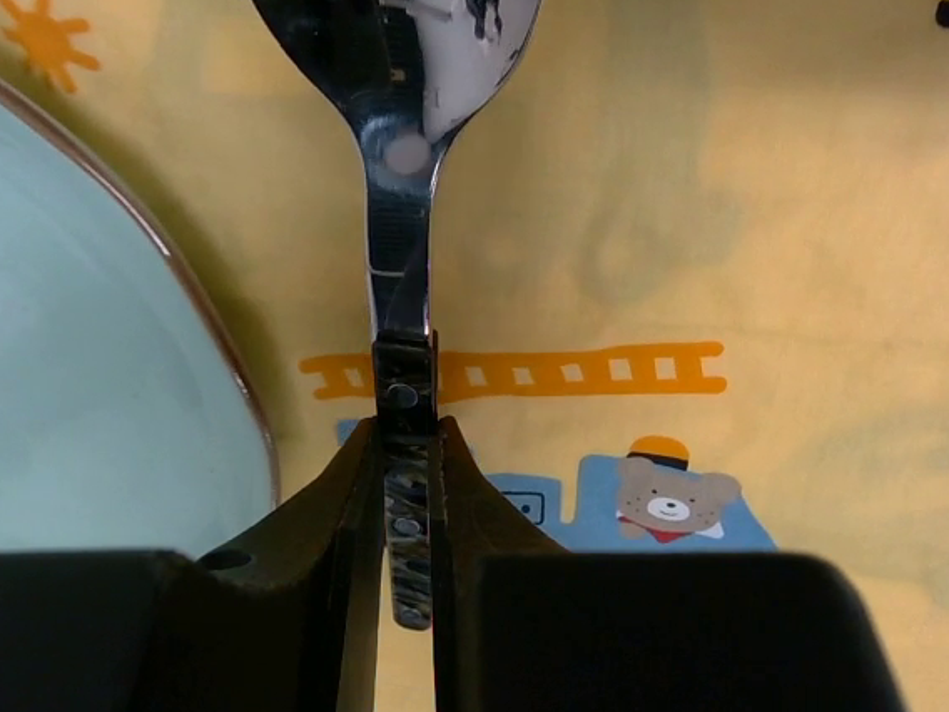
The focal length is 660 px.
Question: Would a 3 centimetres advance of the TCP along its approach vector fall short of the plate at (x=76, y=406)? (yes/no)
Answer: no

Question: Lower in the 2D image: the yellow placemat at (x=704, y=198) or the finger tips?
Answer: In the 2D image, the finger tips appear lower than the yellow placemat at (x=704, y=198).

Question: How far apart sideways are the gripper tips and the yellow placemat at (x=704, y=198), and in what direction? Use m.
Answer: 0.054 metres to the right, approximately.

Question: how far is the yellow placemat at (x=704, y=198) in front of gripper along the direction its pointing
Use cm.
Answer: Roughly 1.5 centimetres.

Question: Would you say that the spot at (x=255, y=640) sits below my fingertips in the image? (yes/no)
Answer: Yes.

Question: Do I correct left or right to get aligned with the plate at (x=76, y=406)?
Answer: I'd say left.

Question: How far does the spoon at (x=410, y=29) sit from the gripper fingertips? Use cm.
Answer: About 8.5 centimetres straight-line.

